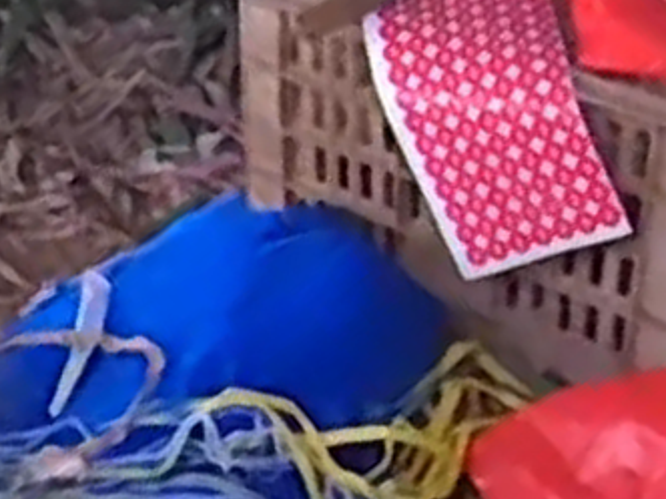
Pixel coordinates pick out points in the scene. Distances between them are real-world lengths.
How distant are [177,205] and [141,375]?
0.405m

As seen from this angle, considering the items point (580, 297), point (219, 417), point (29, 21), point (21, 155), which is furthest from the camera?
point (29, 21)

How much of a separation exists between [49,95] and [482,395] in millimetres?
708

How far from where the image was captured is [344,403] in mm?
1259

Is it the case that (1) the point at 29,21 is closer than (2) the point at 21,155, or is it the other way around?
(2) the point at 21,155

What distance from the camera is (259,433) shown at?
1177 millimetres

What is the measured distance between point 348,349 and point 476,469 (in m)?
0.149

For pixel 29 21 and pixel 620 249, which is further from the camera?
pixel 29 21

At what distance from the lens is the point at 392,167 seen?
1.382 meters

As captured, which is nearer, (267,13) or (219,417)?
(219,417)

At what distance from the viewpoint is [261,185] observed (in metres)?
1.512

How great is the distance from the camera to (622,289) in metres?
1.296

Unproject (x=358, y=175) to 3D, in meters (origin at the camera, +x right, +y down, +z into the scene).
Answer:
(0.023, -0.070, 1.419)

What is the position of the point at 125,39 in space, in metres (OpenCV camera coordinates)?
(-0.251, -0.255, 1.791)

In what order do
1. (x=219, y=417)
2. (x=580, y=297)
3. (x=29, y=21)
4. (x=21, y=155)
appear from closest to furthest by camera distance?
(x=219, y=417) → (x=580, y=297) → (x=21, y=155) → (x=29, y=21)

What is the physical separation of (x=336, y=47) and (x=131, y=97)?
0.397 meters

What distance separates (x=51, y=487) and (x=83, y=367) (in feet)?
0.488

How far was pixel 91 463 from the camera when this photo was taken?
1.210 meters

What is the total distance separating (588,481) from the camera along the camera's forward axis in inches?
47.68

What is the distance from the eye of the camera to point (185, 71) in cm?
175.2

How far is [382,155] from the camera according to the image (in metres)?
1.389

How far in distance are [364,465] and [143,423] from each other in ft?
0.607

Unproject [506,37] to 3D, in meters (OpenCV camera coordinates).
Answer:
(0.144, -0.178, 1.262)
